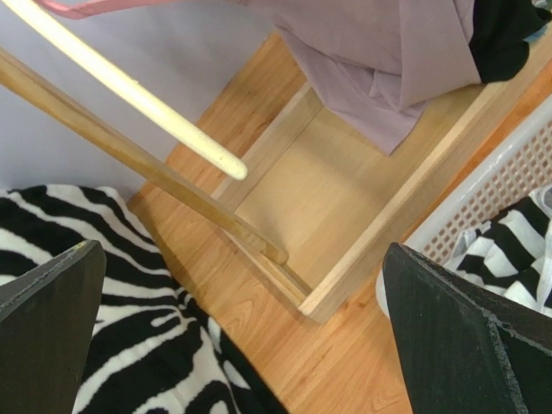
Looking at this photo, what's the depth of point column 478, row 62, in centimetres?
roughly 55.5 centimetres
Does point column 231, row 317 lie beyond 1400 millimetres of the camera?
no
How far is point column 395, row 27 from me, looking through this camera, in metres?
roughly 0.512 metres
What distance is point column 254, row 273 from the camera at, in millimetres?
roughly 695 millimetres
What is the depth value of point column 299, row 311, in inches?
roughly 25.2 inches
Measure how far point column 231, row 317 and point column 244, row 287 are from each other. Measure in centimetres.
roughly 4.3 centimetres
